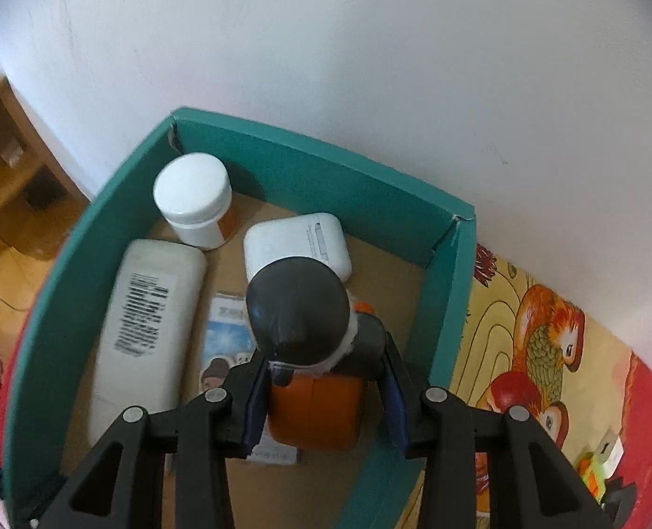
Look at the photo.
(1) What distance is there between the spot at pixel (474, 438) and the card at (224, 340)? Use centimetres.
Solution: Best guess: 12.4cm.
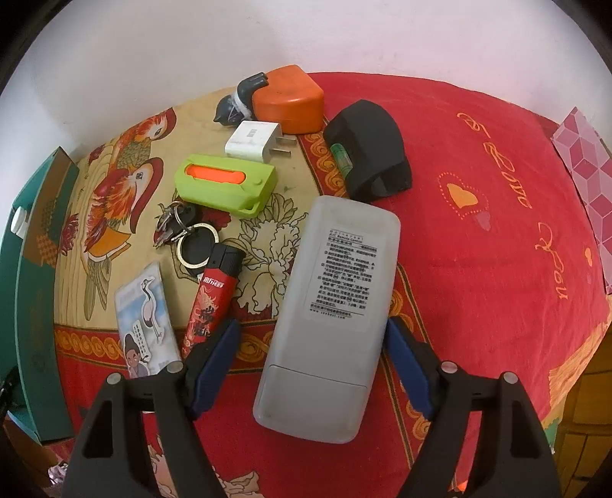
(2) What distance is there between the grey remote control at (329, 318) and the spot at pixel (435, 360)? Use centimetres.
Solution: Best guess: 4.9cm.
